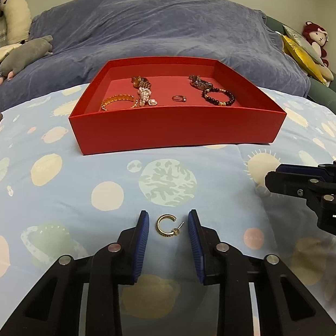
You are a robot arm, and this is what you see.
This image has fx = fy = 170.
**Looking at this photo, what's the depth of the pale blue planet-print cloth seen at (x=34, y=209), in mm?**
119 millimeters

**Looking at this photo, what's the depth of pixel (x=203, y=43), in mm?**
748 millimeters

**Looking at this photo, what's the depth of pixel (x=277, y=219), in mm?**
126 millimeters

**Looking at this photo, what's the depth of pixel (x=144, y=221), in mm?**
107 millimeters

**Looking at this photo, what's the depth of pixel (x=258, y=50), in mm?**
827 millimeters

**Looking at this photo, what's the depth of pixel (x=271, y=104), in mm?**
183 millimeters

